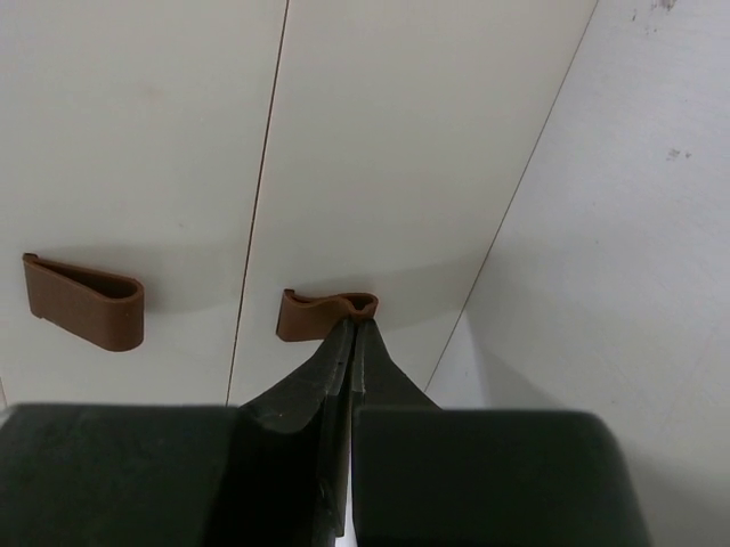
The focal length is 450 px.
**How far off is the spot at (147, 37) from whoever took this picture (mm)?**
107

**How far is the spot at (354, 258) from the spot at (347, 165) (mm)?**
30

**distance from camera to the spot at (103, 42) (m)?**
0.106

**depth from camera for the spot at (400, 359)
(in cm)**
17.0

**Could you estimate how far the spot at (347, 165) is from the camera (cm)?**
12.8

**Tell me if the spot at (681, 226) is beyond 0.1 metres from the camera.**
No.

